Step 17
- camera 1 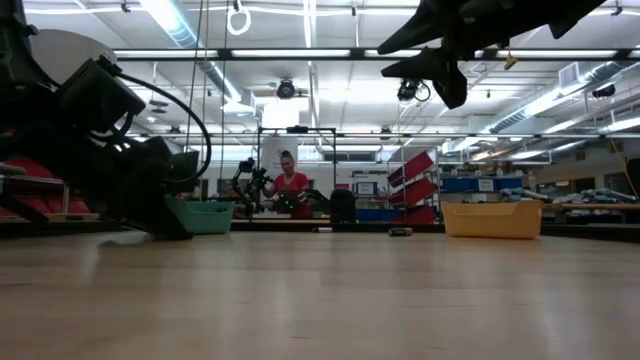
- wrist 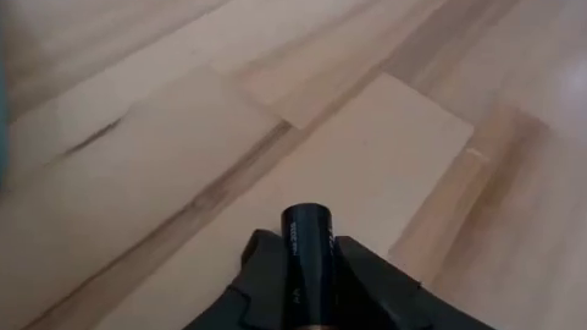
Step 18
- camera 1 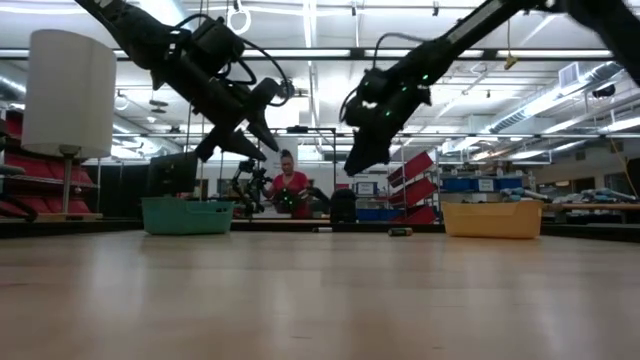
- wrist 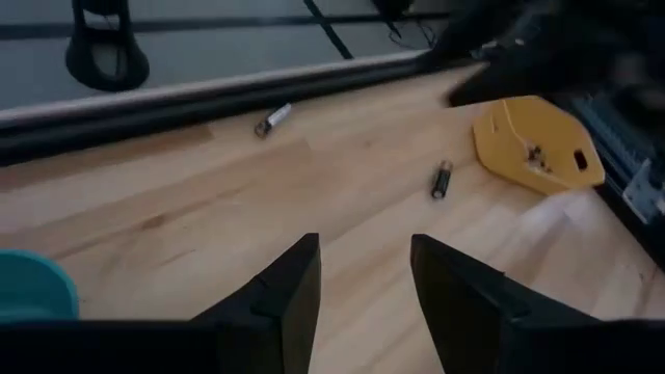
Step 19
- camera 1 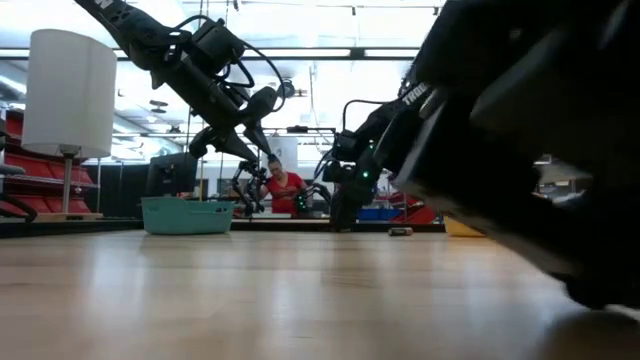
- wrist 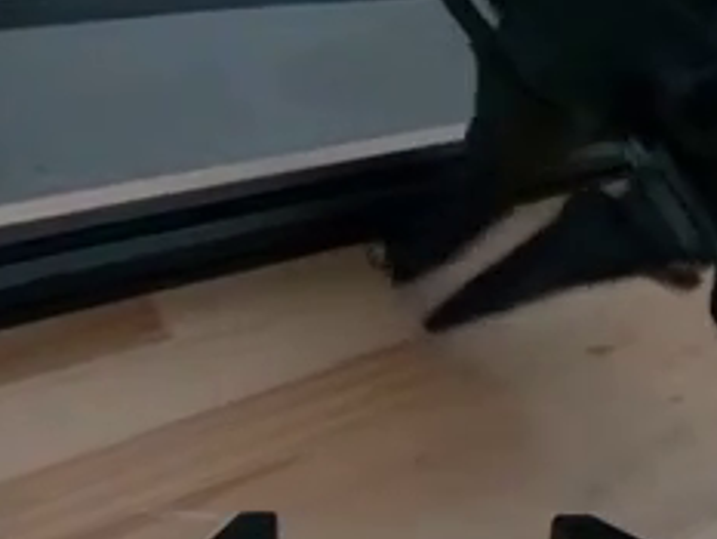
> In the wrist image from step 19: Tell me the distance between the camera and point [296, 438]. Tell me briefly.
The camera sees point [296, 438] at a depth of 28 cm.
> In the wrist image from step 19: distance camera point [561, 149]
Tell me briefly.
In camera coordinates, point [561, 149] has a depth of 29 cm.
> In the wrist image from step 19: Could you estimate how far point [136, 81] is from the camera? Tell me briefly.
The camera depth at point [136, 81] is 156 cm.
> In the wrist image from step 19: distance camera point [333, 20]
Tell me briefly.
Measured from the camera, point [333, 20] is 183 cm away.
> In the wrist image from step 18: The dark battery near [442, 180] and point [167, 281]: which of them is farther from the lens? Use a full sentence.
Comparing the dark battery near [442, 180] with point [167, 281], the object at greater depth is the dark battery near [442, 180].
